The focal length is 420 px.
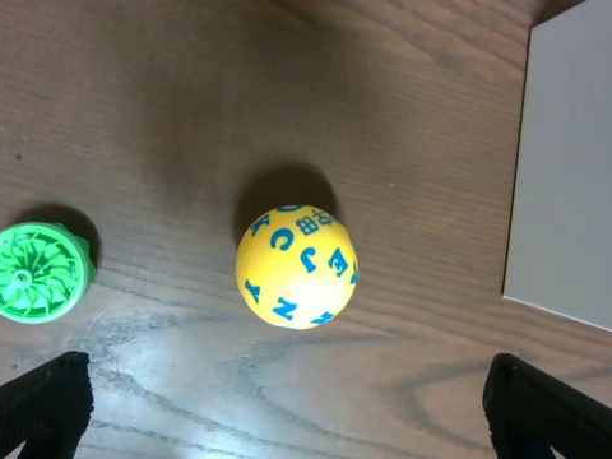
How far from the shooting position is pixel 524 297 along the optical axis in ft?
0.91

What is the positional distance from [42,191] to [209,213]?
3.65 inches

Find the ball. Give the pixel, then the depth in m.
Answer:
(295, 267), 0.196 m

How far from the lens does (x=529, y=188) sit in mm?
280

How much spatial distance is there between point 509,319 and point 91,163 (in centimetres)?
29.4

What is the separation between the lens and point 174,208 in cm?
23.9

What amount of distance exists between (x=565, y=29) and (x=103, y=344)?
33.5 cm

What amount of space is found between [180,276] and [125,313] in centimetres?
3.8

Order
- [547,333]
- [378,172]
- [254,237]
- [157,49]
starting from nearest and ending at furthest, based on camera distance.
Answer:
[254,237] → [157,49] → [378,172] → [547,333]

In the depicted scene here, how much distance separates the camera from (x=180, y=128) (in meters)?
0.24

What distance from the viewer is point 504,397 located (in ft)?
0.31

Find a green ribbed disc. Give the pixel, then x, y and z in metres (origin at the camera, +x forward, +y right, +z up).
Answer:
(35,270), at (0.198, -0.135, -0.021)

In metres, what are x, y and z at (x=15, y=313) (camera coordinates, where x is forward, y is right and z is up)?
(0.201, -0.148, -0.043)

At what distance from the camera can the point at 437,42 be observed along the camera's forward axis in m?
0.27

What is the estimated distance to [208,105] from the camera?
0.24m

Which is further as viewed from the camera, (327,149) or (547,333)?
(547,333)

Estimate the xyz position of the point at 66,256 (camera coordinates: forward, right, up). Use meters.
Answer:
(0.204, -0.123, -0.014)

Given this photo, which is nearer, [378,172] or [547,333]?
[378,172]

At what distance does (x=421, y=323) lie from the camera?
0.28 metres
